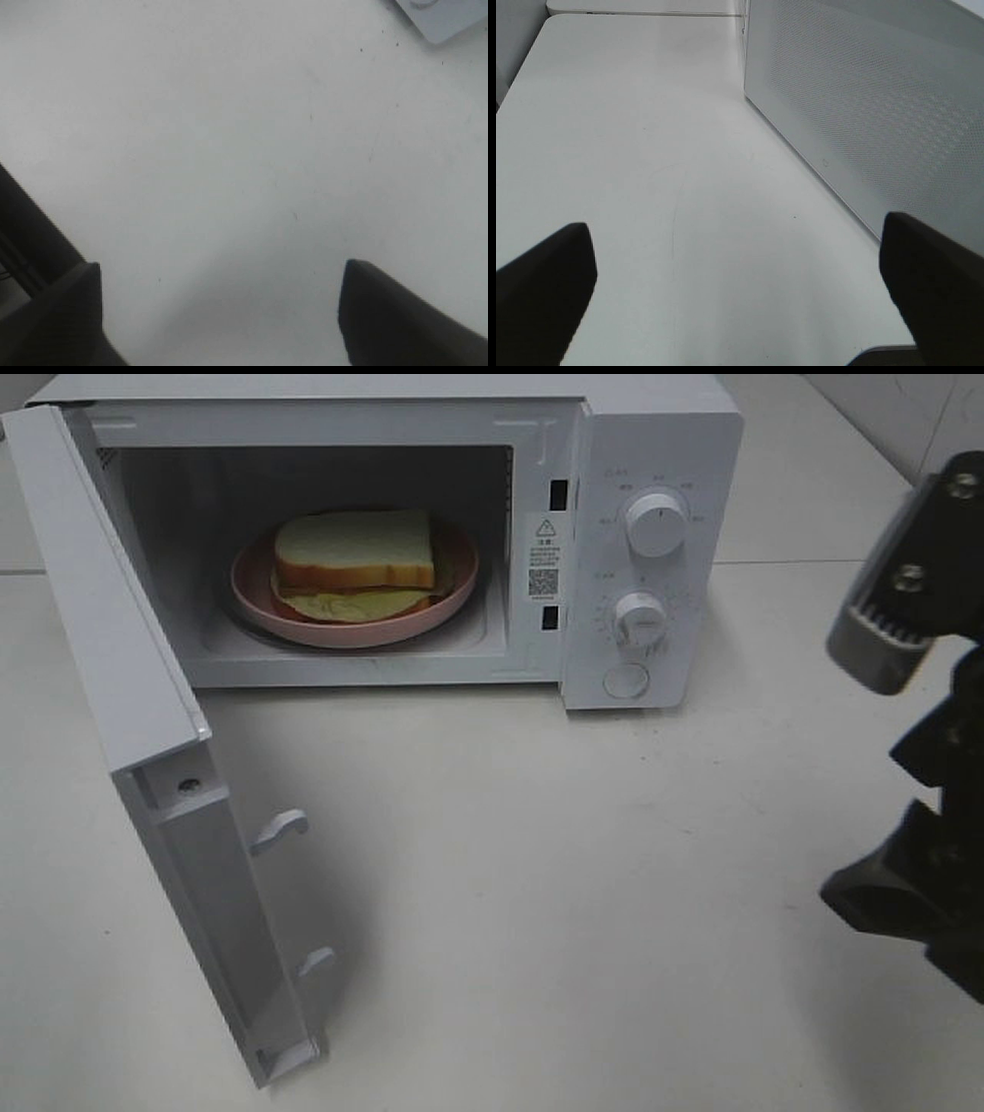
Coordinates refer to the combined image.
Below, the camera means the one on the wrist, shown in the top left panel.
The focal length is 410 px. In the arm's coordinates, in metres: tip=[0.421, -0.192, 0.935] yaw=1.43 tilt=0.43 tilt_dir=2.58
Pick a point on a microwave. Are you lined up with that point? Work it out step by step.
Microwave: pixel (445, 16)
Going straight down, the gripper lands at: (168, 230)
Gap right in the picture ≈ 0.200 m
Gap up in the picture ≈ 0.160 m
Picture right, in the arm's axes = (cos(yaw), sin(yaw)) = (cos(1.43), sin(1.43)) = (0.140, 0.990)
Picture up, in the arm's axes = (-sin(yaw), cos(yaw)) = (-0.990, 0.140)
Move = gap right · picture right + gap up · picture up = 0.200 · (0.140, 0.990) + 0.160 · (-0.990, 0.140) = (-0.130, 0.220) m
New position = tip + move = (0.421, -0.192) + (-0.130, 0.220) = (0.291, 0.028) m
Length of the move = √((-0.130)² + 0.220²) = 0.256 m
Lined up (within 0.02 m)? 0.256 ≥ 0.02, so no
